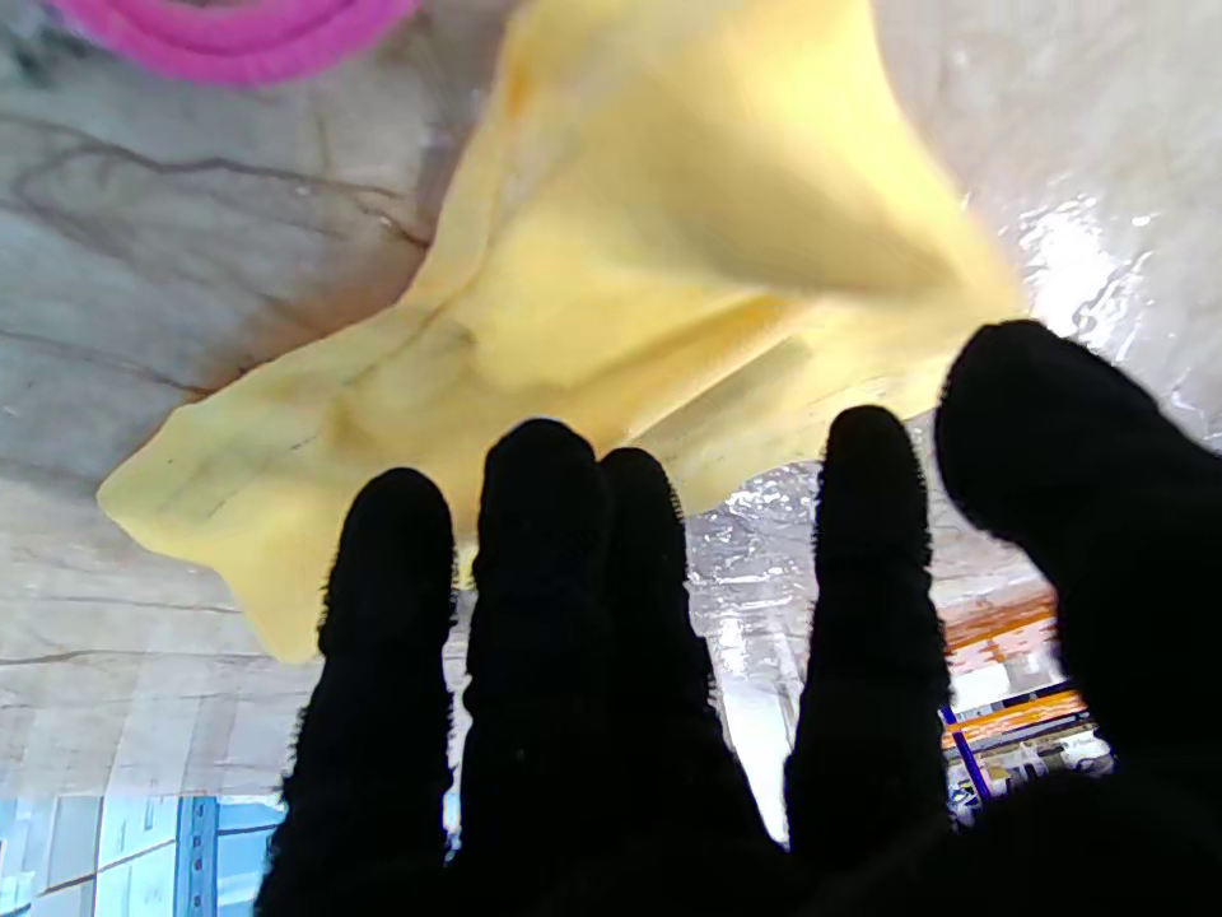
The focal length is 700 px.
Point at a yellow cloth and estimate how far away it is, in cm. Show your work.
Pixel: (716, 271)
Endpoints: (101, 490), (907, 124)
Apparent span = sqrt((907 - 101)^2 + (490 - 124)^2) = 885 px
Actual span: about 16.1 cm
Distance = focal length * actual span / apparent span = 700 * 16.1 / 885 = 12.7 cm
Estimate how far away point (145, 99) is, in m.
0.08
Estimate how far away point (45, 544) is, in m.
0.15
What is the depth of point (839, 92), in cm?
9.6
